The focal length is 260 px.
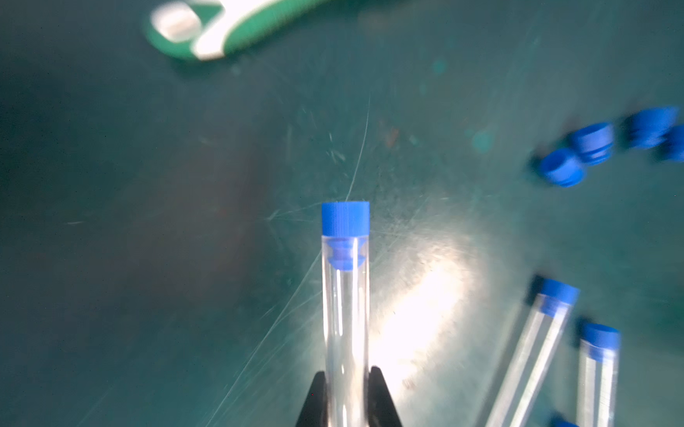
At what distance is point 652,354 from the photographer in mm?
183

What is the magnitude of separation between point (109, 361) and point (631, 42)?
32.9cm

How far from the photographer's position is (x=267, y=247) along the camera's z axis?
130 mm

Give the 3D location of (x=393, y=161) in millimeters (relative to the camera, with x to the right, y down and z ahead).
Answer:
(27, -26, 137)

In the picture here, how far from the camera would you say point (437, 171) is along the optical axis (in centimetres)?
14.2

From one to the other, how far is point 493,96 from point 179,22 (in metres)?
0.16

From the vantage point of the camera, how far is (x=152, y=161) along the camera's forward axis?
0.391ft

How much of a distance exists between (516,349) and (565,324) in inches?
1.50

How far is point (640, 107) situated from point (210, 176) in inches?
10.11

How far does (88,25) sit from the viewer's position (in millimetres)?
111

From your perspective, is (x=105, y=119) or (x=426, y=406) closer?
(x=105, y=119)

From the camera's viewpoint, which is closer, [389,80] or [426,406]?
[389,80]

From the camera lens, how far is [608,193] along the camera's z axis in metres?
0.16

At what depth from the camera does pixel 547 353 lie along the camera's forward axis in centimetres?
16.6

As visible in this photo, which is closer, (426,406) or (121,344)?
(121,344)

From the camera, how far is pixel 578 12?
0.15 metres

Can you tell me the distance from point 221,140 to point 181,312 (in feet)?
0.26

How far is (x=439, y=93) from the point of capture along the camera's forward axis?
13.8 centimetres

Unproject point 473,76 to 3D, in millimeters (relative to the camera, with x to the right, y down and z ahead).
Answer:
(72, -70, 141)

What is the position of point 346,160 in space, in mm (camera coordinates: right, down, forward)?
(2, -25, 133)

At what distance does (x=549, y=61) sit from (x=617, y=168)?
0.263ft
